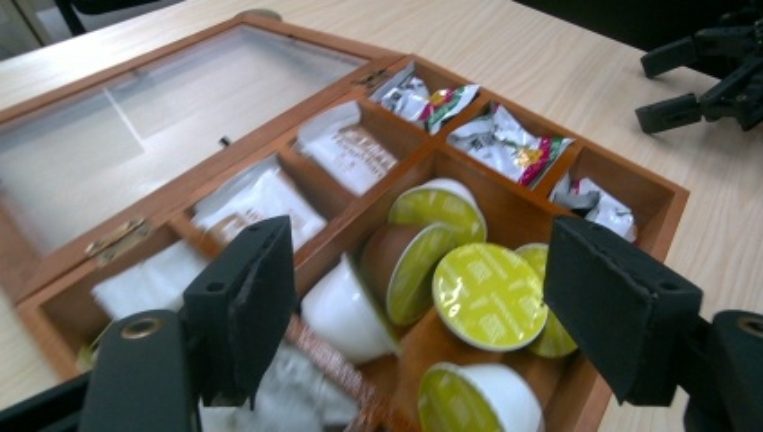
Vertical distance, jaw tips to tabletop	105 millimeters
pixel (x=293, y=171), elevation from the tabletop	46 millimeters
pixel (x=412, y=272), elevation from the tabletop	38 millimeters
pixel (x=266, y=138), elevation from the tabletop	49 millimeters
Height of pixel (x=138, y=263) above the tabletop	43 millimeters
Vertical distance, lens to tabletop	198 millimeters
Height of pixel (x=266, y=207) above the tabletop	40 millimeters
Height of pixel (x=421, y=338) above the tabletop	0 millimeters
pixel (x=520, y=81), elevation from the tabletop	0 millimeters
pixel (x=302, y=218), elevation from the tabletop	36 millimeters
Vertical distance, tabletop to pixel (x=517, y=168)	40 millimeters
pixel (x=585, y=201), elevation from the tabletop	52 millimeters
